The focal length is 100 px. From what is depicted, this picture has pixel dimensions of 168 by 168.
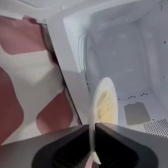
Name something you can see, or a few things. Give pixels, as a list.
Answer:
- plate (103, 104)

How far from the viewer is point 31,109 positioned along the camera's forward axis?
0.363ft

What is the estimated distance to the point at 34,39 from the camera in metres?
0.13

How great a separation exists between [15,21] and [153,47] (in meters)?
0.34

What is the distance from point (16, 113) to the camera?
0.301 ft

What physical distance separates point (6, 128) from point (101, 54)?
1.169 ft

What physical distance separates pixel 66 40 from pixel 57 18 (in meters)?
0.04

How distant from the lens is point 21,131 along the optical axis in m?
0.09

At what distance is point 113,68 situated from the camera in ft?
1.25

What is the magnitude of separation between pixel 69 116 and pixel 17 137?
4.13 inches

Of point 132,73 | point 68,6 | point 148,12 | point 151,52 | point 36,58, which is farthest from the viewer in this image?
point 132,73

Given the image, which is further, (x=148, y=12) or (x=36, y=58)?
(x=148, y=12)

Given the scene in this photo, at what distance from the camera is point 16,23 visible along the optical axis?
0.10m

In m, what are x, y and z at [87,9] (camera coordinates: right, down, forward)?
(0.004, -0.101, 0.115)

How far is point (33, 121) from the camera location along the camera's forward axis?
11.0 centimetres

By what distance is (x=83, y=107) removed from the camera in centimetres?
17.5

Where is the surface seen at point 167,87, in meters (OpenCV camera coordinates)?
(0.234, 0.015, 0.239)

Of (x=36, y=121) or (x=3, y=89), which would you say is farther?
(x=36, y=121)
